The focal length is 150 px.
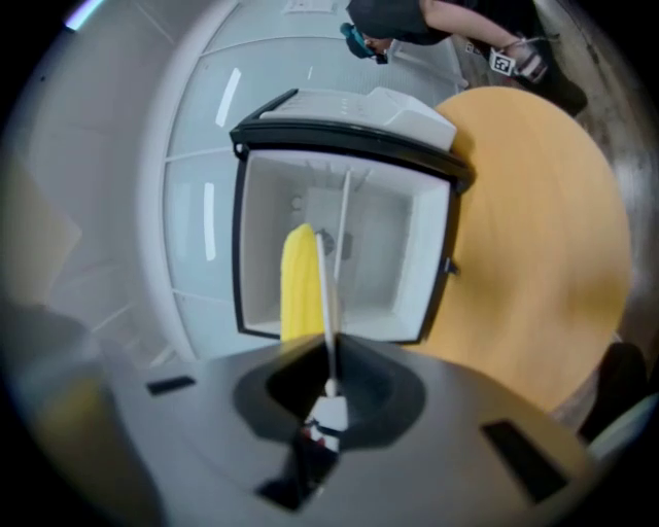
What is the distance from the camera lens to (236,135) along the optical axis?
0.647 feet

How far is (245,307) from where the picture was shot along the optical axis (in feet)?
0.985

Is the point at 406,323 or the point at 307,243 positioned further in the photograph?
the point at 406,323

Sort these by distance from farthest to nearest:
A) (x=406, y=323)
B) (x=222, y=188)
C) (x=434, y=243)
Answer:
(x=222, y=188) > (x=406, y=323) > (x=434, y=243)

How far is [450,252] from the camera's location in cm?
29.5

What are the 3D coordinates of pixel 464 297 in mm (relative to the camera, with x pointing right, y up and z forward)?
(269, -78, 251)

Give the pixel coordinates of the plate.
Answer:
(327, 299)

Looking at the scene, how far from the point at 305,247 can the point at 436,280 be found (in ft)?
1.005

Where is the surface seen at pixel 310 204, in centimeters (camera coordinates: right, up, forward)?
(-6.5, 16.9, 45.6)

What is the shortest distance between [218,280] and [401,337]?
1.194 metres

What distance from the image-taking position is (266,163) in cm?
26.1

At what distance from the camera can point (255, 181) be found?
0.275 m

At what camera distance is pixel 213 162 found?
30.70 inches

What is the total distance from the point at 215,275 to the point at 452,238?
1321 mm

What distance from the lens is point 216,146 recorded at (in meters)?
0.752

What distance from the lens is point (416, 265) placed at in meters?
0.365

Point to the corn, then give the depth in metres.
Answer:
[299, 284], 0.132 metres

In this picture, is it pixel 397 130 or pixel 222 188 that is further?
pixel 222 188

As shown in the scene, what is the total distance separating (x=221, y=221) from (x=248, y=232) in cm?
84.3
